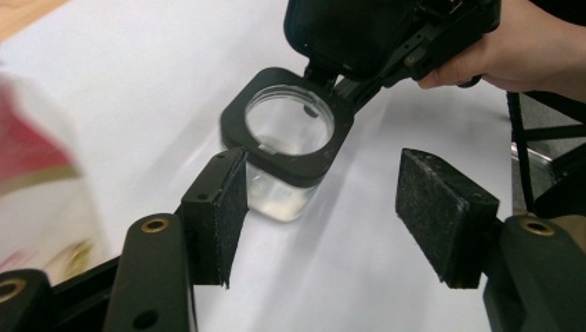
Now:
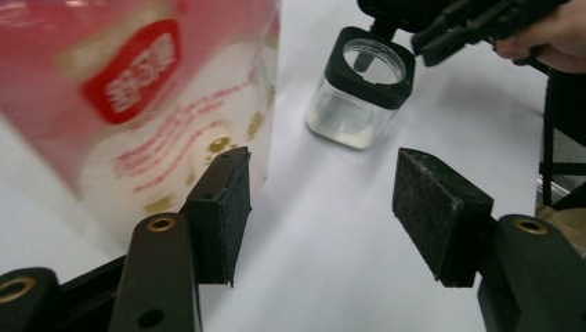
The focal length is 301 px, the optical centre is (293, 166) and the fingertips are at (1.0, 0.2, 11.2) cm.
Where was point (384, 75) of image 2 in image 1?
[313, 131]
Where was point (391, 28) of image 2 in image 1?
[331, 73]
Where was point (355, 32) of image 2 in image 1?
[281, 75]
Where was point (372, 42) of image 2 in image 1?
[302, 90]
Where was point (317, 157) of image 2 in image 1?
[247, 224]
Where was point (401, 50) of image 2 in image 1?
[335, 102]
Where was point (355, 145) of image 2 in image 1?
[283, 218]
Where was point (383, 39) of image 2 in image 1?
[317, 87]
